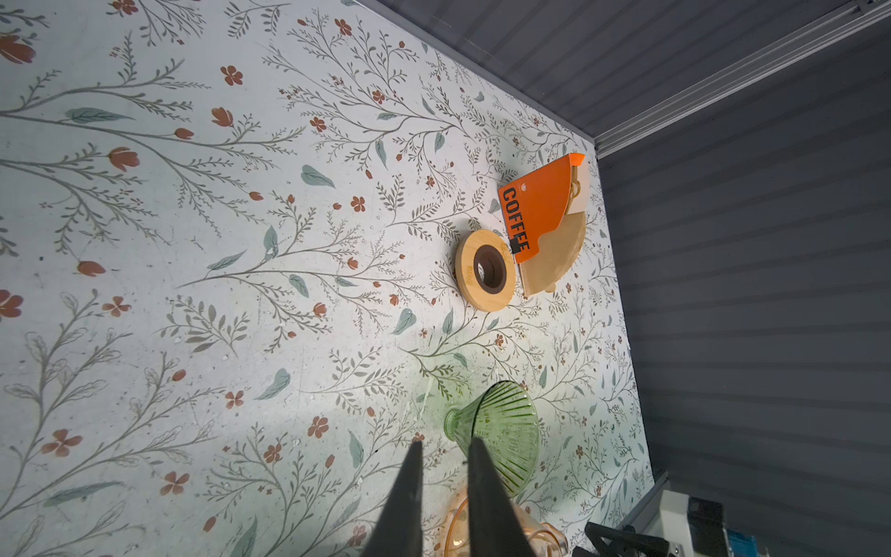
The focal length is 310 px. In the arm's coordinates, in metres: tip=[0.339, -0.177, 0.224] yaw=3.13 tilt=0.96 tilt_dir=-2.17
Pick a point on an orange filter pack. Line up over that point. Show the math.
Orange filter pack: pixel (544, 216)
Going straight down, the gripper lands at: (282, 409)
Error right in the image ≈ 0.285 m
Error up in the image ≈ 0.217 m
Image right, in the arm's axes = (cos(yaw), sin(yaw)) = (cos(3.13), sin(3.13)) = (-1.000, 0.012)
Image up, in the arm's axes = (-sin(yaw), cos(yaw)) = (-0.012, -1.000)
Move = error right × image right + error up × image up = 0.285 × (-1.000, 0.012) + 0.217 × (-0.012, -1.000) = (-0.288, -0.214) m
Target = tip + move = (0.339, -0.177) + (-0.288, -0.214) = (0.051, -0.391) m
Length of the move = √((-0.288)² + (-0.214)²) = 0.359 m
Already lined up (within 0.02 m)? 0.359 ≥ 0.02, so no
